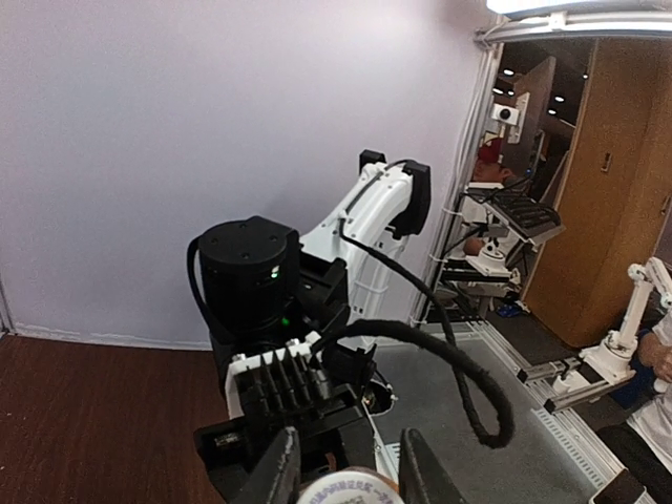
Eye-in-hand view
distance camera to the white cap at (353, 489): 7.7 centimeters
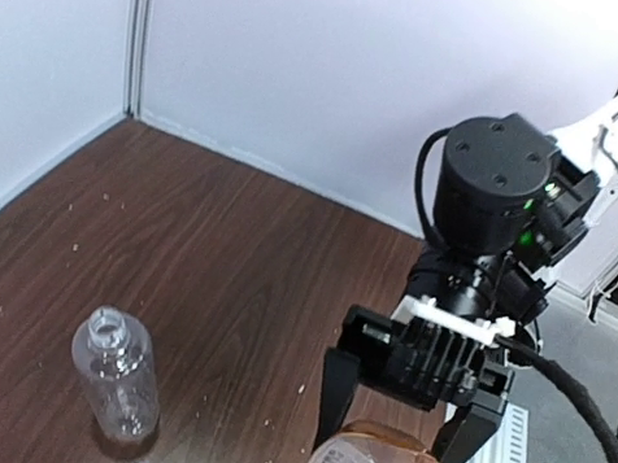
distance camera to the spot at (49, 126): 64.4 centimeters
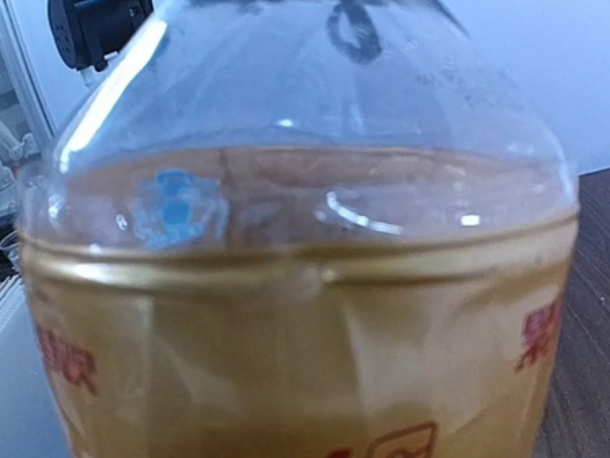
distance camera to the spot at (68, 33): 35.6 centimeters
